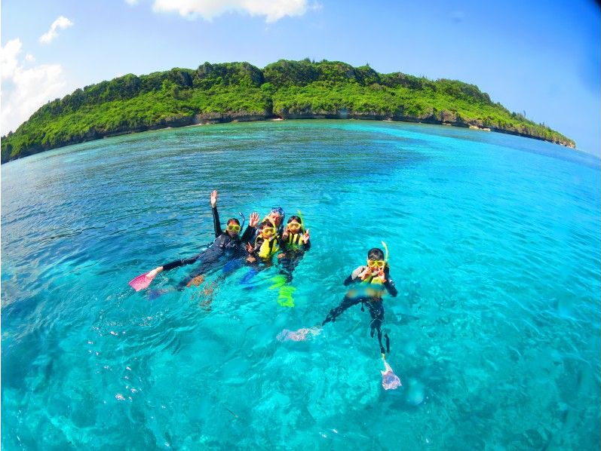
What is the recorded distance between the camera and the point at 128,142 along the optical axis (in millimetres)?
45469

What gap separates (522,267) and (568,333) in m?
2.57

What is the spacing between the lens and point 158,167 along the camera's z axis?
2208cm

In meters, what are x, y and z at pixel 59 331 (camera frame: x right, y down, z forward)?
(-4.44, 1.95, 5.79)

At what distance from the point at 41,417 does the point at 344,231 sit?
770cm

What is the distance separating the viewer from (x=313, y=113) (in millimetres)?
68239

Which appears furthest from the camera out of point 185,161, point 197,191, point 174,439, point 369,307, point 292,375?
point 185,161

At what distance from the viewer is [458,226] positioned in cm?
1063

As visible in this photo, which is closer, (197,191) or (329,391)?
(329,391)

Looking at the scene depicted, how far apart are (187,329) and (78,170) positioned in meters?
27.0

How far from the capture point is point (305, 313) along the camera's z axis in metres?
6.07

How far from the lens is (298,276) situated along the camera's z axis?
23.7 ft

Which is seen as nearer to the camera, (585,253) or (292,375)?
(292,375)

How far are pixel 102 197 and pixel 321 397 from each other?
15.3 m

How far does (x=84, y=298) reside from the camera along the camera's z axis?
668cm

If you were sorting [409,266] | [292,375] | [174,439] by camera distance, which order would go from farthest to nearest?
[409,266] → [292,375] → [174,439]

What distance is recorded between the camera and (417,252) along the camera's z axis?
850cm

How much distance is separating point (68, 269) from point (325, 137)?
30230mm

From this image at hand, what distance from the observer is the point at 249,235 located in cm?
779

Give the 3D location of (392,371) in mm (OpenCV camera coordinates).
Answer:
(1399, 2215, 4772)

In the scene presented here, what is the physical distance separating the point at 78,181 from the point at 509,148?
45873mm

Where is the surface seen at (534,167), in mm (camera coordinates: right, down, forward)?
(19988, -4939, 26830)
